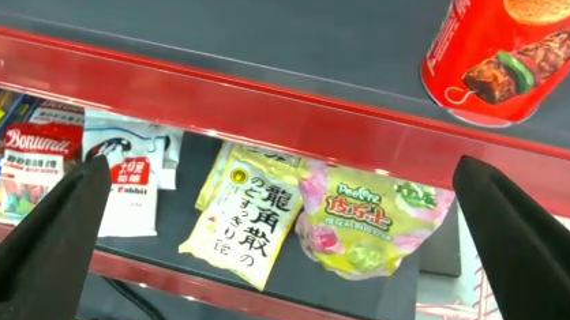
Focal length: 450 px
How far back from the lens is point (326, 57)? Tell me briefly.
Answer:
26.6 cm from the camera.
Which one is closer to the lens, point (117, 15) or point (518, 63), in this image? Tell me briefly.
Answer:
Point (518, 63), I think.
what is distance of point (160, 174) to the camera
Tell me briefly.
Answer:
Roughly 63.9 cm from the viewpoint.
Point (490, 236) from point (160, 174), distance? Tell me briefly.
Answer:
approx 57.8 cm
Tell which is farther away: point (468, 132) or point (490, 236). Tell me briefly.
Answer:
Point (468, 132) sits farther back.
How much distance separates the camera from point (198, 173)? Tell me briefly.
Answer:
Around 68.3 cm.
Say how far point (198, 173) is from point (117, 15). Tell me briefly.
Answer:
It comes to 42.7 cm.
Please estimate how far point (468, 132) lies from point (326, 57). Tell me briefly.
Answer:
That's roughly 8.8 cm.
